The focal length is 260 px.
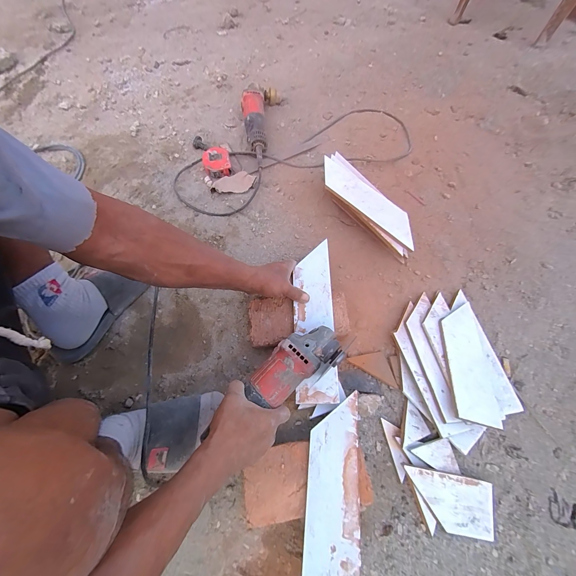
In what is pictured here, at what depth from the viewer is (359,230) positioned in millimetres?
642

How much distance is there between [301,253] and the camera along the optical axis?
0.610 meters

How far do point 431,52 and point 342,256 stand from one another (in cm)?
91.8

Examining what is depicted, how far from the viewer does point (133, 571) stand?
8.43 inches

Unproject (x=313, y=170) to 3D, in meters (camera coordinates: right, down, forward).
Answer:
(0.072, -0.334, 0.742)

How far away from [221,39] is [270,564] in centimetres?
163.3

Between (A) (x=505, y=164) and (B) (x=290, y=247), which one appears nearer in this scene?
(B) (x=290, y=247)

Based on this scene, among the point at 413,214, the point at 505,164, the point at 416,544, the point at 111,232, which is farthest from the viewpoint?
the point at 505,164

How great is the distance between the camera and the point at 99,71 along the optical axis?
3.296 feet

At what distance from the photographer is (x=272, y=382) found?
0.376 m

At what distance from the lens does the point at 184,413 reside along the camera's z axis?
42.0cm

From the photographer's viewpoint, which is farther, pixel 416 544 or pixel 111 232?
pixel 416 544

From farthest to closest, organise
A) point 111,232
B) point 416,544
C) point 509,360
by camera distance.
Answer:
point 509,360, point 416,544, point 111,232

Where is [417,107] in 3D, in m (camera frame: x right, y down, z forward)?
(0.427, -0.596, 0.857)

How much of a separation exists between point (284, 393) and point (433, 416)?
248mm

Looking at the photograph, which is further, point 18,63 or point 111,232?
point 18,63

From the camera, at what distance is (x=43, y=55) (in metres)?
1.048

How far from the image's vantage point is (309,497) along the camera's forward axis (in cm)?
36.8

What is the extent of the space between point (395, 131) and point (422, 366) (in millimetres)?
718

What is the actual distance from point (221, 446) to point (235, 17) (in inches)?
62.62

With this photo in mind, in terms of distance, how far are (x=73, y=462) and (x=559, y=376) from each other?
2.321ft

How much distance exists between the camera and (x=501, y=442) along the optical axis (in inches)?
17.35

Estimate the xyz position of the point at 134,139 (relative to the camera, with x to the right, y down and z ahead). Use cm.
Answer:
(-45.4, -44.1, 77.0)
